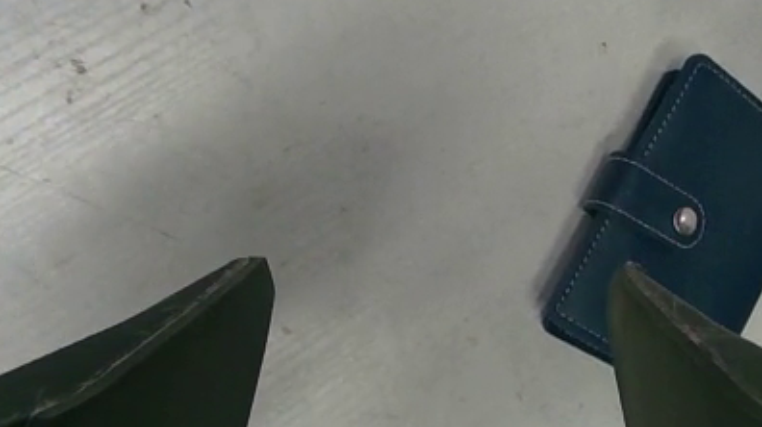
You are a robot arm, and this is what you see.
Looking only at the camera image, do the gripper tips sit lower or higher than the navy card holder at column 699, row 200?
The gripper tips are lower in the camera image.
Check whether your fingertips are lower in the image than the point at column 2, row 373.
No.
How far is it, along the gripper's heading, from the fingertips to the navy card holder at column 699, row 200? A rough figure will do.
8 cm from the fingertips.
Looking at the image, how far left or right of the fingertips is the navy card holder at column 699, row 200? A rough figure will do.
Just about 9 cm right.
